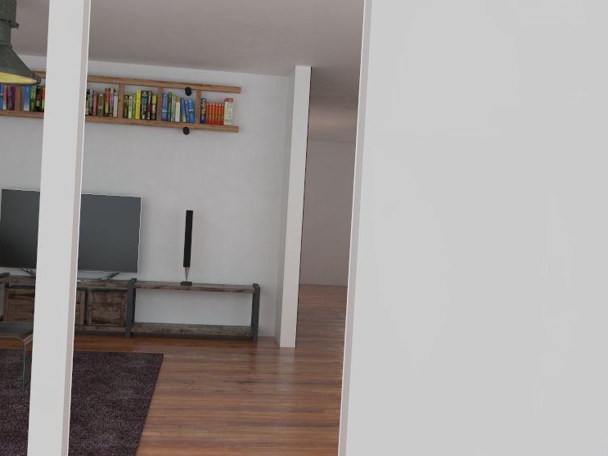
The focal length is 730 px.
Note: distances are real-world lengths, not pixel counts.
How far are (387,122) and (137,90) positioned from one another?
502 cm

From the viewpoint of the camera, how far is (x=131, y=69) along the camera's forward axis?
677cm

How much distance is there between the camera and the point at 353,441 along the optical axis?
203cm

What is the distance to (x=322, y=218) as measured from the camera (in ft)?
41.7

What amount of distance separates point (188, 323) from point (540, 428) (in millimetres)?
5124

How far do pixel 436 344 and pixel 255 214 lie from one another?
500 cm

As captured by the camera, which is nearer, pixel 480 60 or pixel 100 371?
pixel 480 60

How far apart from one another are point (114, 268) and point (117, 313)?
420 millimetres

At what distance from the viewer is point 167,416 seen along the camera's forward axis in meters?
4.11

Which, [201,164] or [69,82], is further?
[201,164]

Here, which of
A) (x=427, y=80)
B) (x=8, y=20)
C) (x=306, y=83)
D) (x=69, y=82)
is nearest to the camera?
(x=69, y=82)

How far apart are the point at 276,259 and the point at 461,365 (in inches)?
196

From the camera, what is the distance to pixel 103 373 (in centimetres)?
497

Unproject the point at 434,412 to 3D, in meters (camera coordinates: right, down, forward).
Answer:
(0.37, 0.52, 2.06)

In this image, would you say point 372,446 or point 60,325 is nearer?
point 60,325

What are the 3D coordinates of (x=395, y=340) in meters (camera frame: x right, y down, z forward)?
(0.26, 0.32, 2.04)

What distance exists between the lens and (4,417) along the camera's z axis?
3.83 metres

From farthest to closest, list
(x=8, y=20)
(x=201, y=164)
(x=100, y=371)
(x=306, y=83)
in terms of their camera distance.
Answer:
(x=201, y=164)
(x=306, y=83)
(x=100, y=371)
(x=8, y=20)

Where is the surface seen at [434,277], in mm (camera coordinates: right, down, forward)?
(370, 141, 2056)

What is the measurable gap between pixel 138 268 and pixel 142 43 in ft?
6.93

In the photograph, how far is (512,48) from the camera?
6.79 ft

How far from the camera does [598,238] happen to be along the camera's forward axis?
2120 millimetres

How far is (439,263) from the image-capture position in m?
2.06
